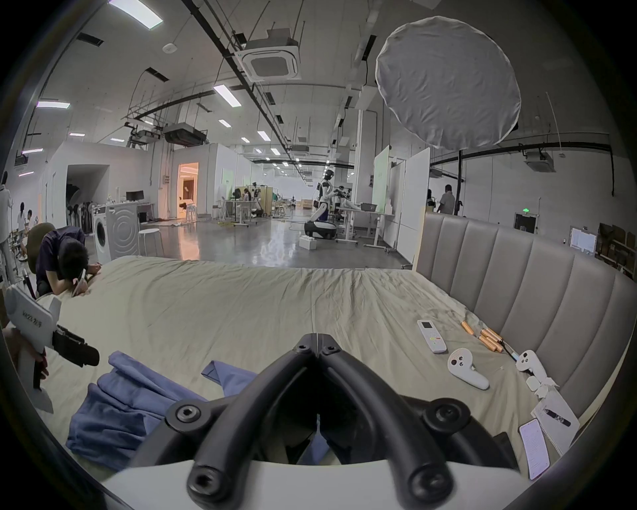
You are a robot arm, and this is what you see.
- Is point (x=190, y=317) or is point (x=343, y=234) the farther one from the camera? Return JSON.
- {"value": "point (x=343, y=234)"}
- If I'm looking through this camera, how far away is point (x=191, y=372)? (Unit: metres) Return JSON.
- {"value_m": 0.28}
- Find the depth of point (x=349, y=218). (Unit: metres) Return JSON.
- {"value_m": 4.18}
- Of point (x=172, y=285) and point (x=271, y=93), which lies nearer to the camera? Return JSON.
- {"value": "point (x=172, y=285)"}
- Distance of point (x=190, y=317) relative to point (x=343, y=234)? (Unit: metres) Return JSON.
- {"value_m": 4.25}
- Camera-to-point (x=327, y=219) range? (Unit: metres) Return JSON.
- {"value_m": 4.31}
